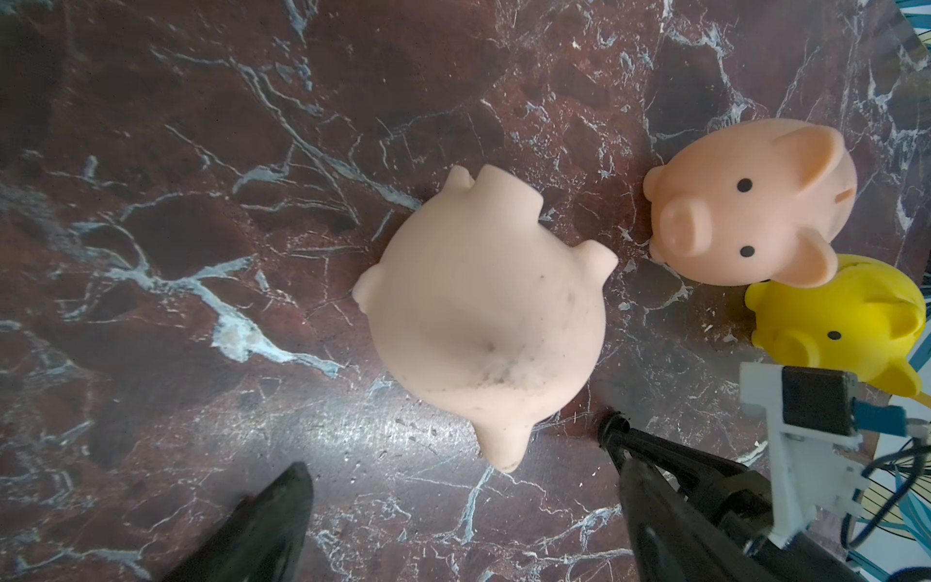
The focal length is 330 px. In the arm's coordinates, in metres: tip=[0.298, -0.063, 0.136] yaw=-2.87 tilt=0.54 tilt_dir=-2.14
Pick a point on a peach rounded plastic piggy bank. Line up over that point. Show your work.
Peach rounded plastic piggy bank: pixel (751, 197)
Spot straight below the gripper: (418, 405)
Offset right in the image ~ 0.196 m
Offset up in the image ~ 0.089 m
Image right, in the arm's axes = (cos(yaw), sin(yaw)) = (cos(-2.87), sin(-2.87)) = (-0.963, -0.268)
Image up, in the arm's axes = (-sin(yaw), cos(yaw)) = (0.268, -0.963)
Move = offset right * image right + offset up * image up = 0.196 * (-0.963, -0.268) + 0.089 * (0.268, -0.963) = (-0.165, -0.138) m
Goal = tip + move = (0.298, -0.063) + (-0.165, -0.138) = (0.133, -0.201) m
Distance to move = sqrt((-0.165)**2 + (-0.138)**2) = 0.215 m
Lined up already (within 0.02 m)? 0.215 >= 0.02, so no
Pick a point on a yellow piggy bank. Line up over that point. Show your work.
Yellow piggy bank: pixel (806, 336)
Spot straight below the gripper: (418, 405)
Offset right in the image ~ 0.350 m
Offset up in the image ~ -0.010 m (measured parallel to the ground, though from here the point appears above the landing spot)
Image right, in the arm's axes = (cos(yaw), sin(yaw)) = (cos(-2.87), sin(-2.87)) = (-0.963, -0.268)
Image up, in the arm's axes = (-sin(yaw), cos(yaw)) = (0.268, -0.963)
Move = offset right * image right + offset up * image up = 0.350 * (-0.963, -0.268) + (-0.010) * (0.268, -0.963) = (-0.340, -0.084) m
Goal = tip + move = (0.298, -0.063) + (-0.340, -0.084) = (-0.042, -0.147) m
Distance to move = sqrt((-0.340)**2 + (-0.084)**2) = 0.350 m
Lined up already (within 0.02 m)? 0.350 >= 0.02, so no
